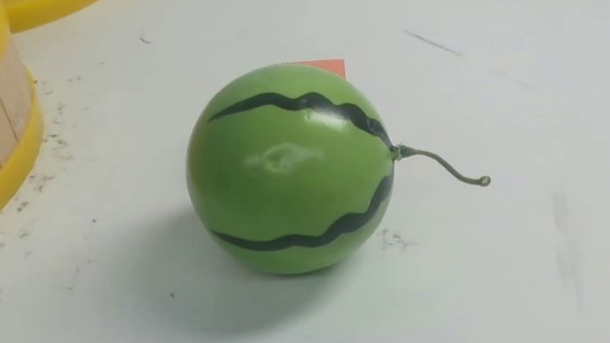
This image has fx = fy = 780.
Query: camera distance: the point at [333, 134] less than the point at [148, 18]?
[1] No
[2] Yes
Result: 2
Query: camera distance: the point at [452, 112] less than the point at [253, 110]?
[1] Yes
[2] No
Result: 2
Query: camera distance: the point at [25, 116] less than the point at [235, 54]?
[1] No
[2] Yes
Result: 2
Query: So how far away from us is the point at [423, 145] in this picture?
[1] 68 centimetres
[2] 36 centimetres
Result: 2
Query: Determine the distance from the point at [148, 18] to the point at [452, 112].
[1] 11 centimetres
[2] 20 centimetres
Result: 2
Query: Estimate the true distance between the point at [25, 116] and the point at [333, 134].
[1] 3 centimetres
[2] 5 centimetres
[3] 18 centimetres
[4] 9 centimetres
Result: 3
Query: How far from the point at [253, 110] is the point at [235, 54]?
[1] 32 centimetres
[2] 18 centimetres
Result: 2
